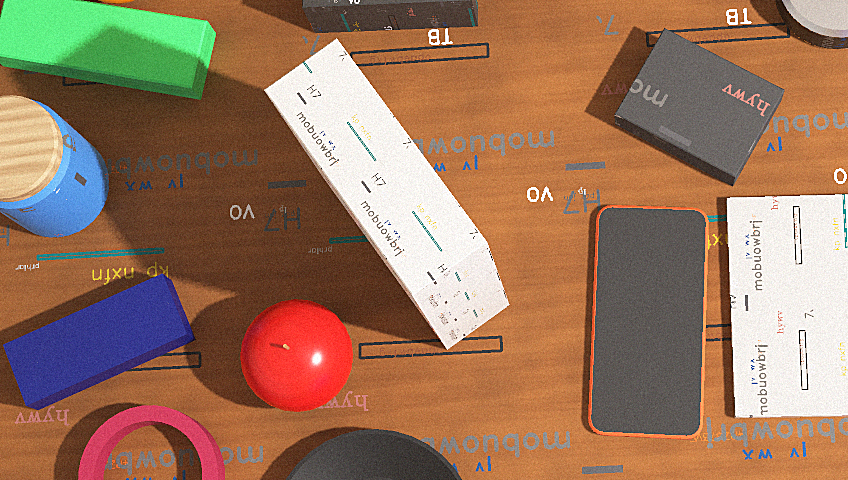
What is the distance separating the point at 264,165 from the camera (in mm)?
1312

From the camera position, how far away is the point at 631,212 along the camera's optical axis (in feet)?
4.163

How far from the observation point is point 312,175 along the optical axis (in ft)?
4.288

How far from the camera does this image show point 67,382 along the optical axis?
1.267 meters

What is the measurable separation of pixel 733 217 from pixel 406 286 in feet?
0.993

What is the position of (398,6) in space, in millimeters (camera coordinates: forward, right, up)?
(1271, -18, 162)

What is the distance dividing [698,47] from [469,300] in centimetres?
25.3

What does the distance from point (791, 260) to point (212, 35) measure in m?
0.442

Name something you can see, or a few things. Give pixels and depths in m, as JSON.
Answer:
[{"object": "block", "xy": [107, 45], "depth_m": 1.309}]

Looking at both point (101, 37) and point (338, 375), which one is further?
point (101, 37)

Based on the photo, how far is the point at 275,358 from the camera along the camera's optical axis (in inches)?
47.72

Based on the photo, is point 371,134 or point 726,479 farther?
point 726,479

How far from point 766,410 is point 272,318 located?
33.7 centimetres

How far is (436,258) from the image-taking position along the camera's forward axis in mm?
1060

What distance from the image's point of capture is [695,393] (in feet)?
4.066

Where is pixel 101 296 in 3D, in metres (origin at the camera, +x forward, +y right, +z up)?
(1.305, -0.230, -0.040)

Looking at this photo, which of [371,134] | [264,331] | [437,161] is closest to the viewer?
[371,134]

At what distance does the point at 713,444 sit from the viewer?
4.066ft
